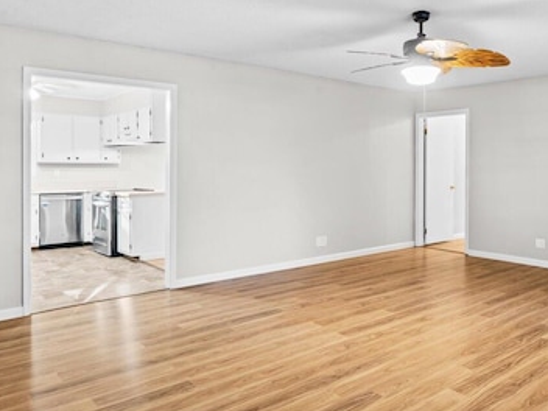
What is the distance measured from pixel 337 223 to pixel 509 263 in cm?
241

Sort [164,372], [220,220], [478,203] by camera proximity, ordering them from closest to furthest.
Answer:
[164,372] → [220,220] → [478,203]

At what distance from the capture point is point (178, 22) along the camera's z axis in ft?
13.6

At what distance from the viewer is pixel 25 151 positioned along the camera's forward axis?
4.47 metres

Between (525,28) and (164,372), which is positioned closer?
(164,372)

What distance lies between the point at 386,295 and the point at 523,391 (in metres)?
2.17

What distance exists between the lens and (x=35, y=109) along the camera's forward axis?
846cm

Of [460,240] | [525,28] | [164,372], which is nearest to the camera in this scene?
[164,372]

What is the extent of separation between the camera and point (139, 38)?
15.3ft

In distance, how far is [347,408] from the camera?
2.67 meters

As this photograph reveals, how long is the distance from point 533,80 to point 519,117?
523 millimetres

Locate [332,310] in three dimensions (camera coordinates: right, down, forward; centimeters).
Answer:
(55, 95, 442)

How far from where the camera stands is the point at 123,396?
2949mm

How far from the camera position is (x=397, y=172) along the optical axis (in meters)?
7.38

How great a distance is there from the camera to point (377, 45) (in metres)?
4.67

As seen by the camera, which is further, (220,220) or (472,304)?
(220,220)

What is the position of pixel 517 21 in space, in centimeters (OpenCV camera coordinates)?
(204, -154, 367)

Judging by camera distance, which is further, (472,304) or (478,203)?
(478,203)

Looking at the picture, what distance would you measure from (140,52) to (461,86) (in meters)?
4.48

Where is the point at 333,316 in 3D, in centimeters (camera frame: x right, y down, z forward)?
(54, 97, 425)

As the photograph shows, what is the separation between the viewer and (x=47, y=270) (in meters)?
6.51

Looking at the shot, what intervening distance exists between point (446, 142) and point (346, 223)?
2.56 m

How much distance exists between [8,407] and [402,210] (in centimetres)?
585
